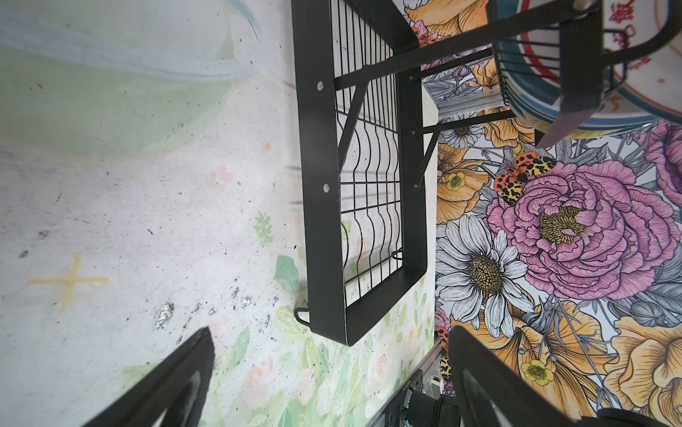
proximity winner the rack at (x=321, y=185) vs point (x=389, y=389): rack at (x=321, y=185)
point-to-point distance the rack at (x=321, y=185)–point (x=157, y=87) (mm): 151
direct distance point (x=151, y=289)–point (x=98, y=389) (mm): 60
which farther point (x=382, y=341) vs point (x=112, y=297): point (x=382, y=341)
point (x=98, y=389) depth estimate (mm): 154
point (x=151, y=289) observed depth (mm): 176
distance point (x=389, y=389) to point (x=382, y=341) (mm): 110
